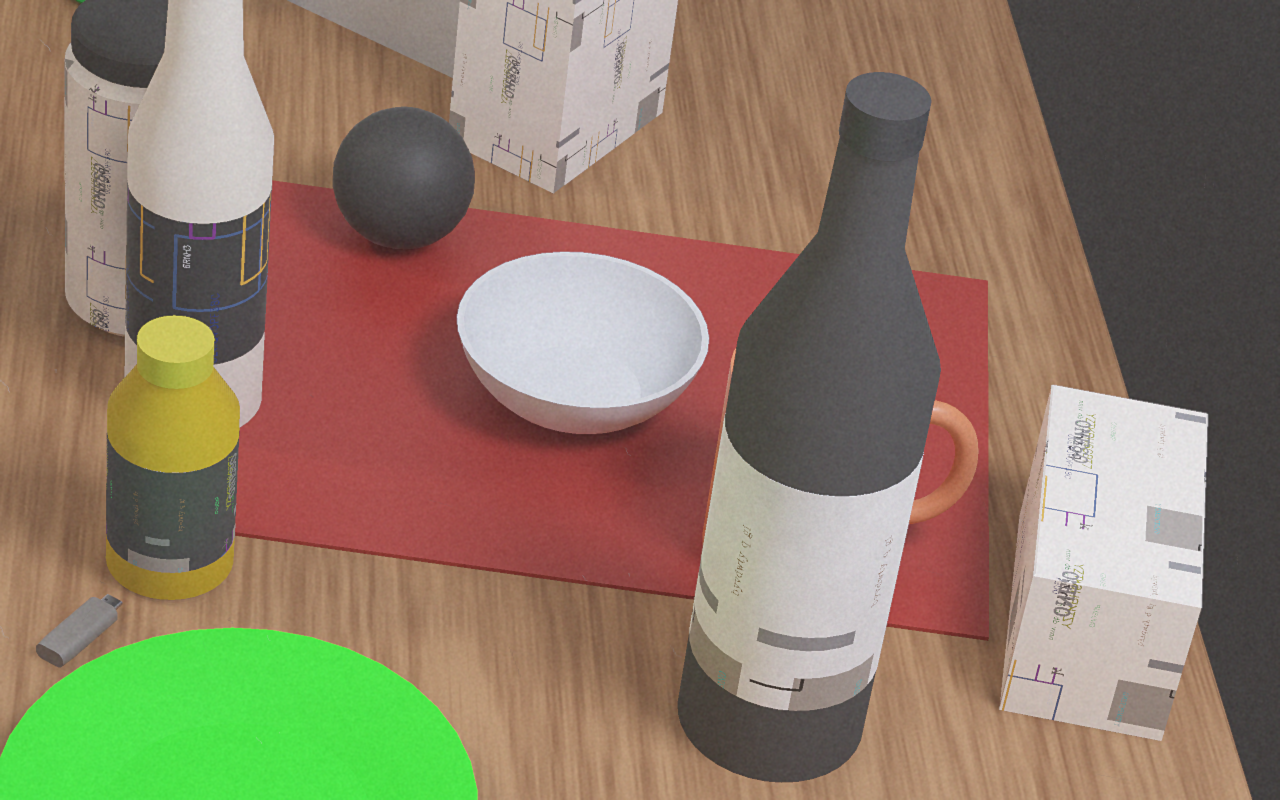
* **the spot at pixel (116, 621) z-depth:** 130 cm
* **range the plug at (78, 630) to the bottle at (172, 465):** 8 cm
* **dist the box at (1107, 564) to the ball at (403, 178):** 39 cm
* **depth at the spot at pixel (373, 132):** 148 cm
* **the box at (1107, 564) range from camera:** 128 cm
